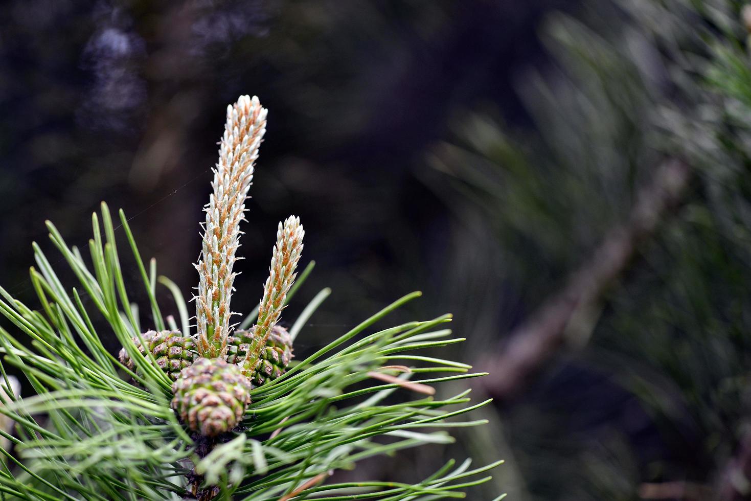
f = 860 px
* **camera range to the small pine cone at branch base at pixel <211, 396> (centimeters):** 24.1
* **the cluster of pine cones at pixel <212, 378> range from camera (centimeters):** 24.5
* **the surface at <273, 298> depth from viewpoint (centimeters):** 26.0
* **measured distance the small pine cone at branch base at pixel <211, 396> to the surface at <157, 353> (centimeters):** 3.3
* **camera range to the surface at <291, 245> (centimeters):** 25.6
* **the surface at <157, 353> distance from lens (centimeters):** 26.5
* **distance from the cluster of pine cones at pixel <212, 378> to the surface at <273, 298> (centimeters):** 3.1
